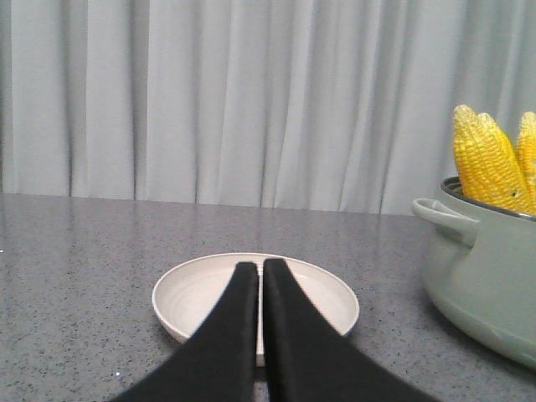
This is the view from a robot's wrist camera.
Q1. up/down in my cam frame to face the cream plate
Use a full sentence.
A1. To line up on the cream plate, the camera view shows the gripper should go down.

Q2. The cream plate sits on which side of the fingers, left or right? Use a full sentence.
A2. To grasp the cream plate, the jaws have to slide left.

Q3. How far into the scene is the cream plate, counting from the camera? Use a full sentence.
A3. Along the camera's viewing axis, the cream plate is 42.5 cm out.

Q4. what's the side-to-side gap from the fingers to the corn at (x=492, y=179)
Use a full sentence.
A4. With respect to the gripper tips, the lateral displacement of the corn at (x=492, y=179) is 21.7 cm to the right.

Q5. Distance of the corn at (x=492, y=179) from the lens? Use a full sentence.
A5. The corn at (x=492, y=179) has a depth from the camera of 38.0 cm.

